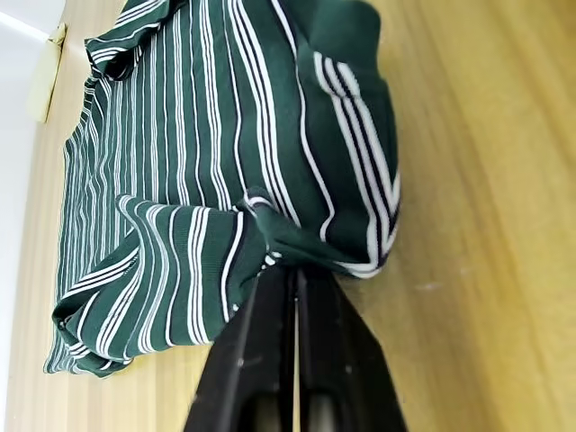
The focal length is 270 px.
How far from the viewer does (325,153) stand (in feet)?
0.31

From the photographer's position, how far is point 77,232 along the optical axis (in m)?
0.34

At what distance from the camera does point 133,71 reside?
26.3cm

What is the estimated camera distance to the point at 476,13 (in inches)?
3.66

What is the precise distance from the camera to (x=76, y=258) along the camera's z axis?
0.33 meters

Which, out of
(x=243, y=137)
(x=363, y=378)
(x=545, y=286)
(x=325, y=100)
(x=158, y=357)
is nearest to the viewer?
(x=363, y=378)

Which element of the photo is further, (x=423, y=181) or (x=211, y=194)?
(x=211, y=194)

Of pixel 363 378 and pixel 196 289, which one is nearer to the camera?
pixel 363 378

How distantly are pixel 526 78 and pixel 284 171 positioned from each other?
8.1cm

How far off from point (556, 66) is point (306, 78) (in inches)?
3.15

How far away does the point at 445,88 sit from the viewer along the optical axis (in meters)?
0.10

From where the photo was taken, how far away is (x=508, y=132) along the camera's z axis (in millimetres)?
84

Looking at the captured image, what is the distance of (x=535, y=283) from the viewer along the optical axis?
7.7cm

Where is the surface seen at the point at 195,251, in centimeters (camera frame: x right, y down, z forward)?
(-4.4, 0.8, 12.4)

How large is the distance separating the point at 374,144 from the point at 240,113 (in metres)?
0.08

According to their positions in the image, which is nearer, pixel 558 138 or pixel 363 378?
pixel 363 378

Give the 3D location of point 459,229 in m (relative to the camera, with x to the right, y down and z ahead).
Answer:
(0.055, -0.001, 0.089)

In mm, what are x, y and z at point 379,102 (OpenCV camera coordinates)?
(30, -45, 93)

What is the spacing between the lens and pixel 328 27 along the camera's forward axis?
0.10 m

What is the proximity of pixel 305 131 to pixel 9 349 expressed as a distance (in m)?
0.77

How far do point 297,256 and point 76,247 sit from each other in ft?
1.23

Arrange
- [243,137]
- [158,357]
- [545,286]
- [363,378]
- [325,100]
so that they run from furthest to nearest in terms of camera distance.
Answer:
[158,357], [243,137], [325,100], [545,286], [363,378]

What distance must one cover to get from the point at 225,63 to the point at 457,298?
0.16 meters
